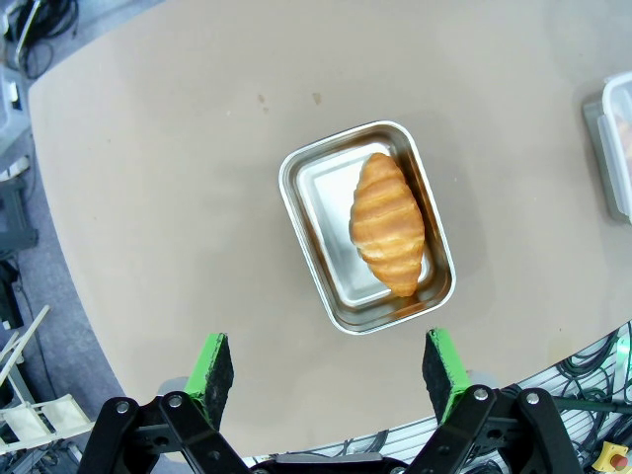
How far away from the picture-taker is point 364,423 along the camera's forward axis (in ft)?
1.370

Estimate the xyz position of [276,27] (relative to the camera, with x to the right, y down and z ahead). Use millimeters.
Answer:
(-41, -231, 336)

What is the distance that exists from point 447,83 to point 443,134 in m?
0.057

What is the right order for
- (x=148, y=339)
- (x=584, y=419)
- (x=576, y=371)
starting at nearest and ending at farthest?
(x=148, y=339), (x=576, y=371), (x=584, y=419)

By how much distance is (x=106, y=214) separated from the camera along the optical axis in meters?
0.384

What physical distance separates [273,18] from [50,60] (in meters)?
1.541

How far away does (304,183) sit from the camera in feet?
0.795

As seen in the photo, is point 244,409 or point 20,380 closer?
point 244,409

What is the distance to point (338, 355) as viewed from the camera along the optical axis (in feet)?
1.313

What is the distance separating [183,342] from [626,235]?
602mm

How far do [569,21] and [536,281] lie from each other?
0.340 meters

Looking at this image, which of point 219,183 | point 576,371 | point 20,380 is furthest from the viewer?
point 20,380

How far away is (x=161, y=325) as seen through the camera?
0.405 metres

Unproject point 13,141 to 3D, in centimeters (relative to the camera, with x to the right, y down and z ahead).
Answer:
(-142.8, -47.3, 121.2)

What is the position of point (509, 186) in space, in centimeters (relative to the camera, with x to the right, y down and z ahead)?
(21.5, -6.2, 35.5)

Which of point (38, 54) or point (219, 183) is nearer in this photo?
point (219, 183)

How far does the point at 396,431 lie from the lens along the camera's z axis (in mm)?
563

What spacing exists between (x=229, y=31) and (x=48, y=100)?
26.9 cm

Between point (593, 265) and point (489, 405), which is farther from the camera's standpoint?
point (593, 265)

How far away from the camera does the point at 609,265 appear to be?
364 millimetres

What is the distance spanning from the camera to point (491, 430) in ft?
0.281

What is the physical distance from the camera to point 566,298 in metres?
0.375

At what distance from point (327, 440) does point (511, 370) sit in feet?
0.847
